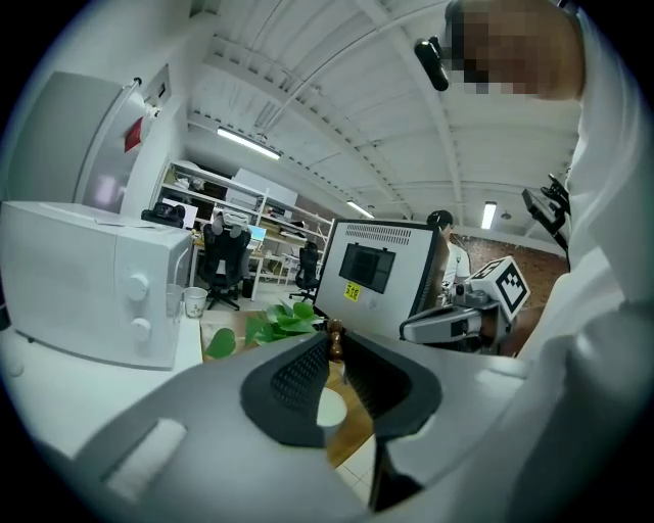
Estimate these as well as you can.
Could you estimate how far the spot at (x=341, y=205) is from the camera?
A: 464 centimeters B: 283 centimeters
A
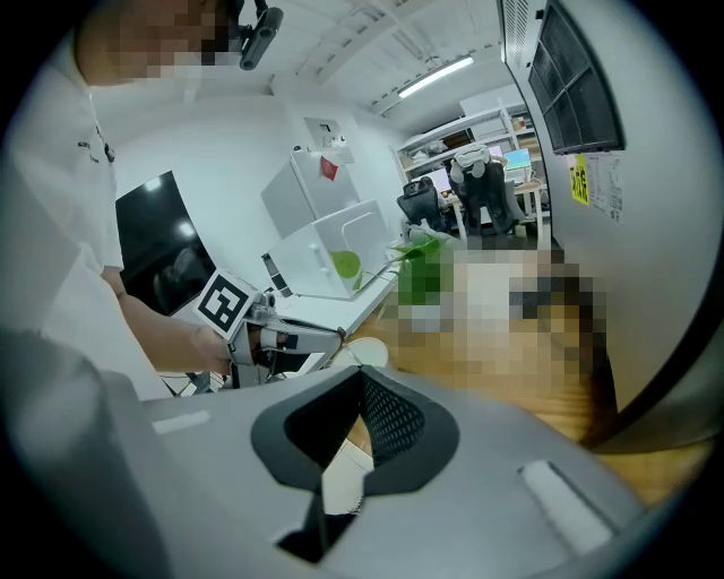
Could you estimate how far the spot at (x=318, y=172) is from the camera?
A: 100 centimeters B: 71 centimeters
A
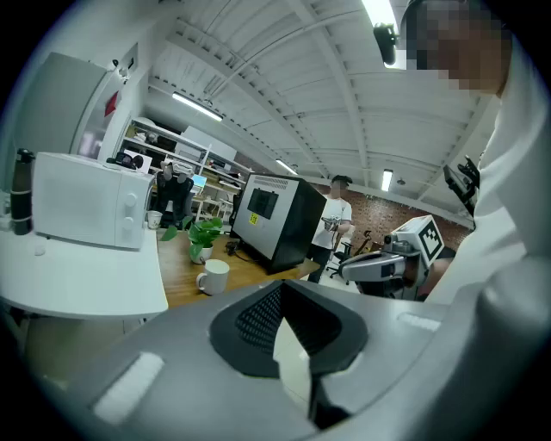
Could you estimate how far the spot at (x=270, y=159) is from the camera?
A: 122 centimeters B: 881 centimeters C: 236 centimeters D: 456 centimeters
D
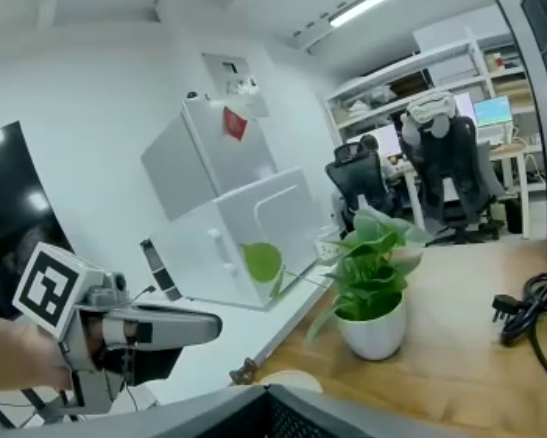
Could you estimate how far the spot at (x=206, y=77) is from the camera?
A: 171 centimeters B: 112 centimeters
A
